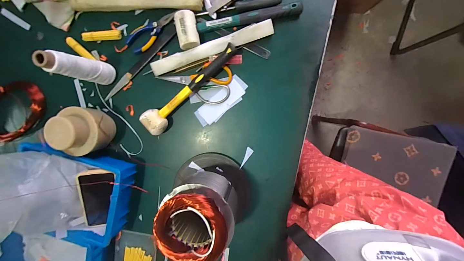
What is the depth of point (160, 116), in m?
0.46
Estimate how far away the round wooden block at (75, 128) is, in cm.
49.0
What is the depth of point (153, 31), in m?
0.49
